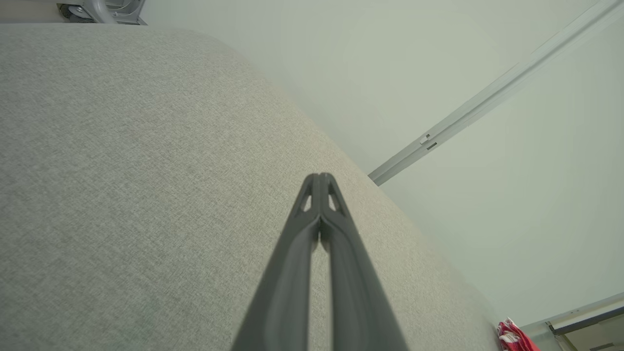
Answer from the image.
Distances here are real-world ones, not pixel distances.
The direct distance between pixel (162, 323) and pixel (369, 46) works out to 74.6cm.
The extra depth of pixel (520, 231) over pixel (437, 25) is 20.7cm.
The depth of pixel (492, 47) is 61.8cm.
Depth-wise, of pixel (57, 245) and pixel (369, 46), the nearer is pixel (57, 245).
